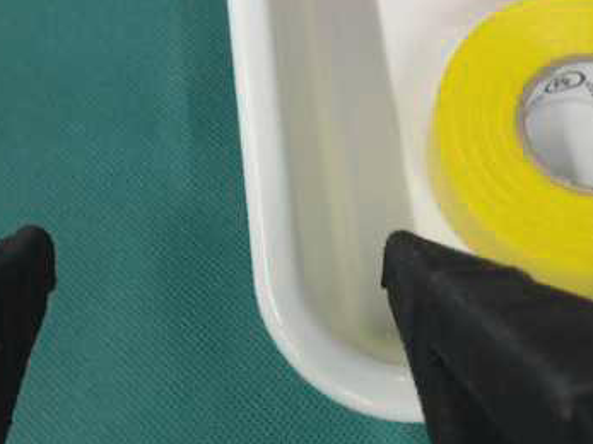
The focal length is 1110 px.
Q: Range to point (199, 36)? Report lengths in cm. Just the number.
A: 30.0
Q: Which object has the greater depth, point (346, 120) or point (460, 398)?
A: point (346, 120)
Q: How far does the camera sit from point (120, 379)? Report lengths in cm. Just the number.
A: 26.3
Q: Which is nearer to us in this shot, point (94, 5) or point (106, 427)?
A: point (106, 427)
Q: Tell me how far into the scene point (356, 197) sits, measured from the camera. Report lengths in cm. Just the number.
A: 28.1
